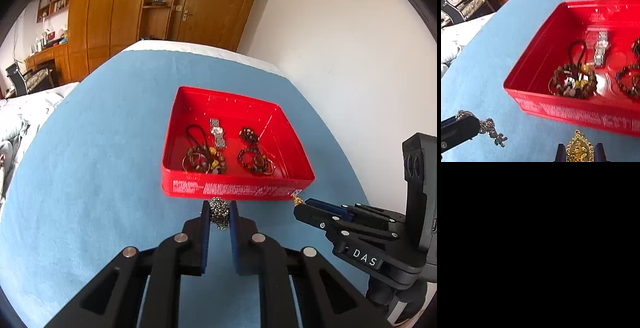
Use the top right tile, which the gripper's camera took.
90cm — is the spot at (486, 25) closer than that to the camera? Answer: Yes
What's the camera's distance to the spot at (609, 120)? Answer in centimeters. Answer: 19.0cm
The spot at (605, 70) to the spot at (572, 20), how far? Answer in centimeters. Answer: 15.1cm
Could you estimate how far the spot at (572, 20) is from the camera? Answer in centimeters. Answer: 37.2cm
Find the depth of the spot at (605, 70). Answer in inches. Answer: 11.0in
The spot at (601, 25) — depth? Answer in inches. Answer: 13.9in
